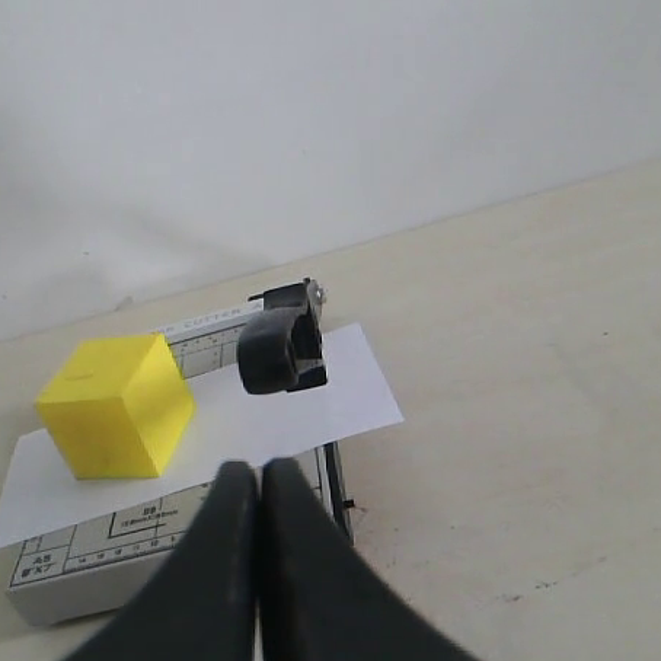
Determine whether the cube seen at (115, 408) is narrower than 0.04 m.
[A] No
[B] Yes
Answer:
A
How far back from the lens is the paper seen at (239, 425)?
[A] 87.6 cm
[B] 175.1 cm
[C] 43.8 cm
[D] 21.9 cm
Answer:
C
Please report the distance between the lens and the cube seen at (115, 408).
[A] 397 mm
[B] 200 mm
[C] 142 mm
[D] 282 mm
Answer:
A
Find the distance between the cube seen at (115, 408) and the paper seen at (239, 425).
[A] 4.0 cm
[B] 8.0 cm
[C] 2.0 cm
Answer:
B
